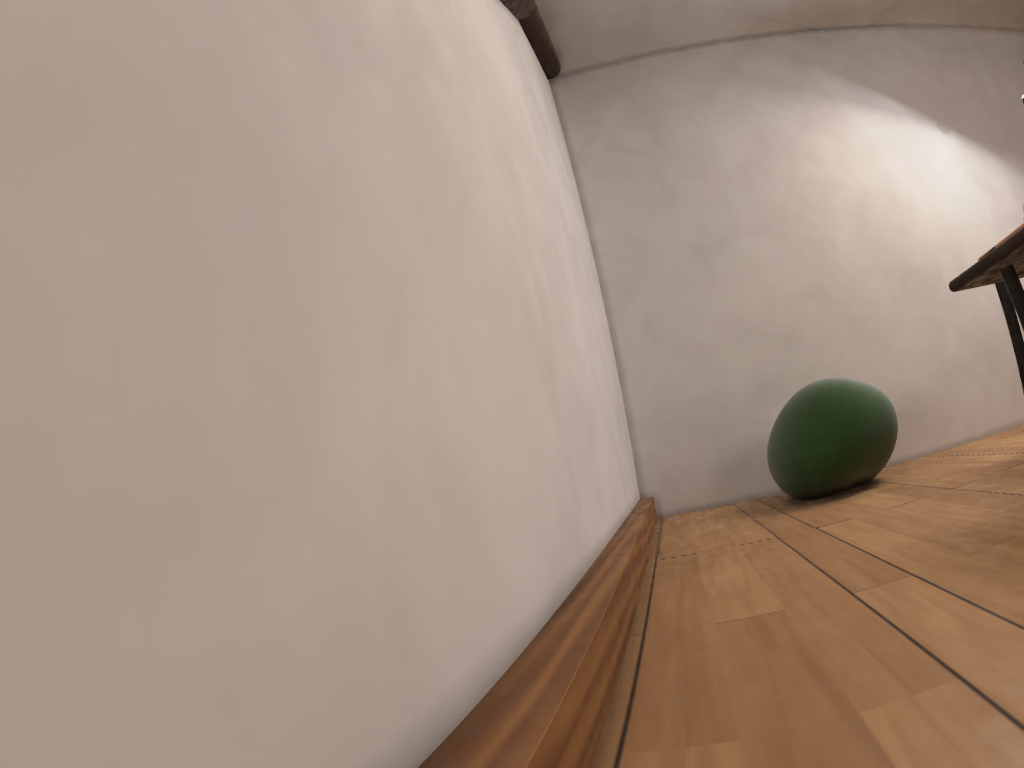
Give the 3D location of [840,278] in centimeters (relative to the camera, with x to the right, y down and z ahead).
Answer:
(185.7, -59.6, 241.1)

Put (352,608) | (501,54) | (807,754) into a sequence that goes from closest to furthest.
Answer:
(352,608), (807,754), (501,54)

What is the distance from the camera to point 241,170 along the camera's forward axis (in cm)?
24.5

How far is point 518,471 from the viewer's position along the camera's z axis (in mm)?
639

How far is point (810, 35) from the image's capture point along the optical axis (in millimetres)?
2603

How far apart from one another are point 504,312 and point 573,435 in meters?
0.42

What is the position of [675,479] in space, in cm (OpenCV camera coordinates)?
(86.7, 50.7, 256.4)

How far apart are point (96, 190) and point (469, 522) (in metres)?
0.40

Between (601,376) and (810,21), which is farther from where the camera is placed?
(810,21)

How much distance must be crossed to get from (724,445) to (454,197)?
2312 mm

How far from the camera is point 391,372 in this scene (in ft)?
1.25

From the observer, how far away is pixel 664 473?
8.487 ft

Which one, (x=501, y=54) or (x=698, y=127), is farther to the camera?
(x=698, y=127)

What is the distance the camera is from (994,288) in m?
2.06

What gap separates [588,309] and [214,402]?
1777mm

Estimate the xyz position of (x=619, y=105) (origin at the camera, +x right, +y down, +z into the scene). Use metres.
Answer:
(0.713, -1.847, 2.966)

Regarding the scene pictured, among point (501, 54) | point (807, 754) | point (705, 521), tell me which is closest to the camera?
point (807, 754)

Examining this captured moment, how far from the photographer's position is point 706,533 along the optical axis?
174.8 centimetres

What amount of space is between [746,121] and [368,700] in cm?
344.5

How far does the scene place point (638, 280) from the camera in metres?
2.78

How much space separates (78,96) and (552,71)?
3470mm

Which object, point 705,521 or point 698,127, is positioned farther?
point 698,127

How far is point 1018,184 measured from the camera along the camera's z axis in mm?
2014
